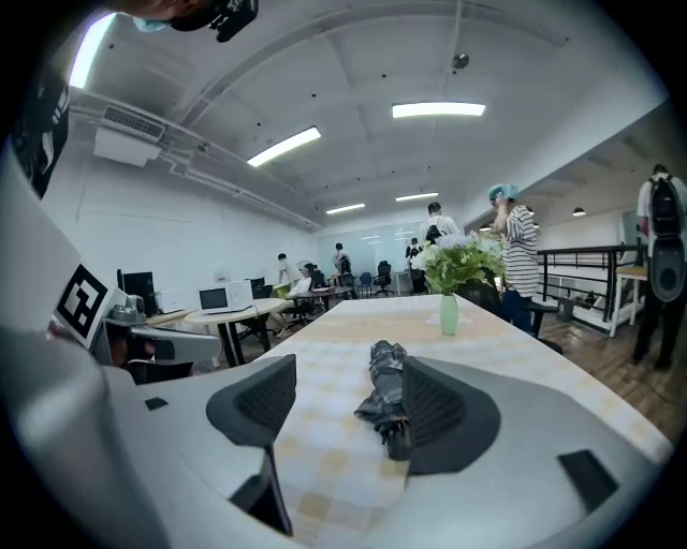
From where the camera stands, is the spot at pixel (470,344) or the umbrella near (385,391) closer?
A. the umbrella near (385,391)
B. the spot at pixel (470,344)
A

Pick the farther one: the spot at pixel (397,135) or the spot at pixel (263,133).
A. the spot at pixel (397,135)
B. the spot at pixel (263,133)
A

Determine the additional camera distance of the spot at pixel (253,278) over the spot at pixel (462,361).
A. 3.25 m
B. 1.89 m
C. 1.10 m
A

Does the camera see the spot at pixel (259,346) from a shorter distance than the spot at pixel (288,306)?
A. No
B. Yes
B

